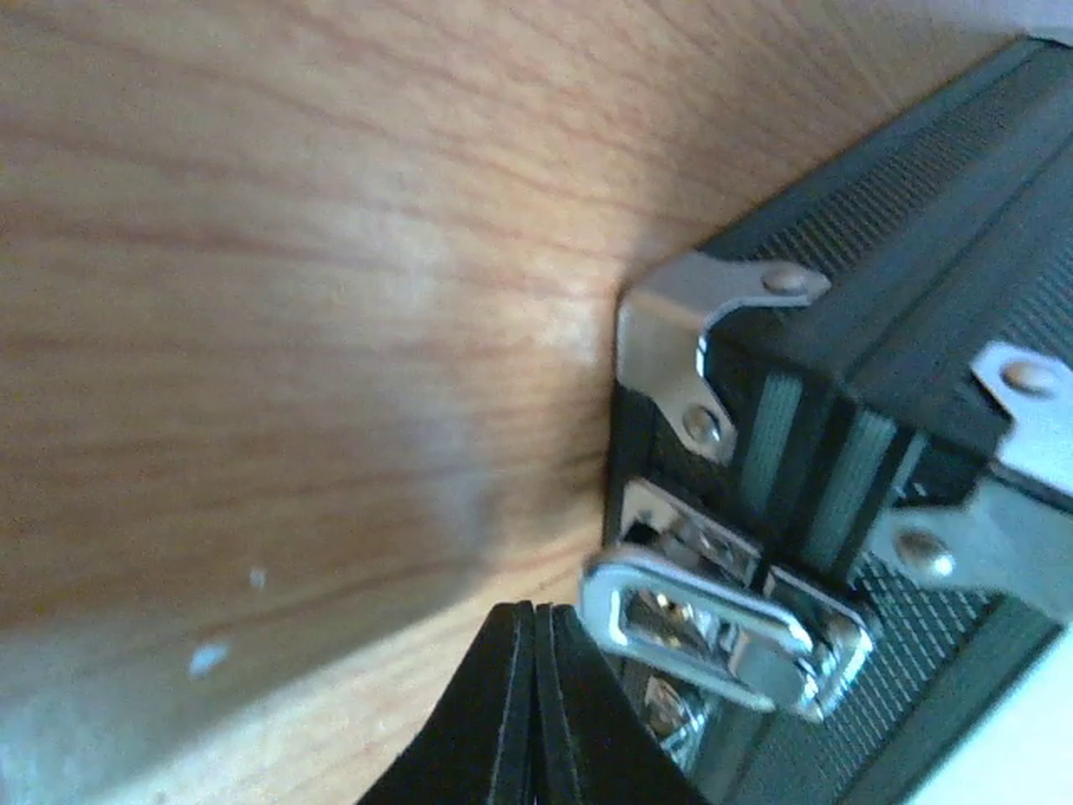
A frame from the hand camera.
(1) Tell me the actual length of the silver latch seen at (688, 604).
Solution: 3.7cm
(2) Report the depth value at the silver latch seen at (688, 604).
Solution: 9.3cm
